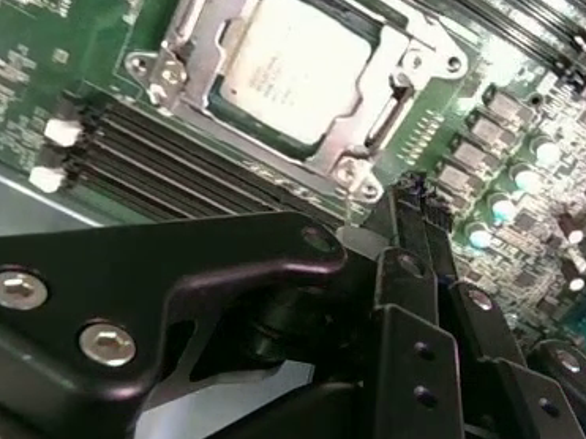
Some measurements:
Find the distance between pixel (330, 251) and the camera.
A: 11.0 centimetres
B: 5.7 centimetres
A: 11.0 centimetres
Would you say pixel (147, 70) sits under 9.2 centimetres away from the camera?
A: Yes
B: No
B: No
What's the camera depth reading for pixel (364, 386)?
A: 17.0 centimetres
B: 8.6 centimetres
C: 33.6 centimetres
B: 8.6 centimetres
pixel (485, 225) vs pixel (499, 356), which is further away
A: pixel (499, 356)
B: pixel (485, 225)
B: pixel (485, 225)
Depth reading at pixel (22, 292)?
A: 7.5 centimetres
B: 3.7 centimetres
A: 7.5 centimetres
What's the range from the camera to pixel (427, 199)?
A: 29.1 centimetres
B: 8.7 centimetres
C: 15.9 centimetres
C: 15.9 centimetres
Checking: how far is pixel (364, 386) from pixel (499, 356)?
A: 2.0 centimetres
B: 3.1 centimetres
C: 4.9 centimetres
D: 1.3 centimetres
B: 3.1 centimetres
